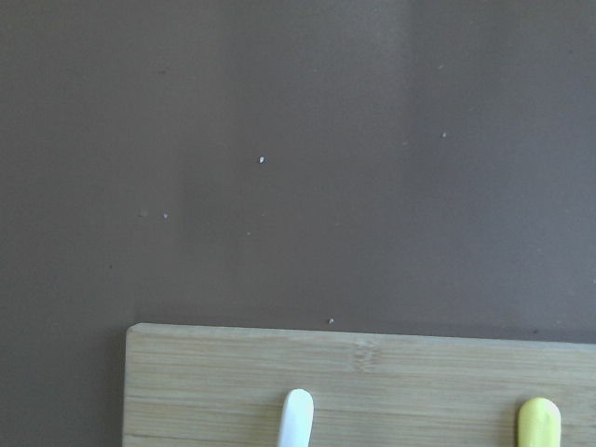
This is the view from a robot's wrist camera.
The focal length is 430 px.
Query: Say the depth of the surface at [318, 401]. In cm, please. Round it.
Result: Roughly 25cm.
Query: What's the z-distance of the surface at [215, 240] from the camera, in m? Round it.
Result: Roughly 0.28m.
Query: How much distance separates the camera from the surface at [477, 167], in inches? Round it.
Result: Its depth is about 10in.
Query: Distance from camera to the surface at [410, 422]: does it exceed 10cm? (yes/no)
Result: Yes
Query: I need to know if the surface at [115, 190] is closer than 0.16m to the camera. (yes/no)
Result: No
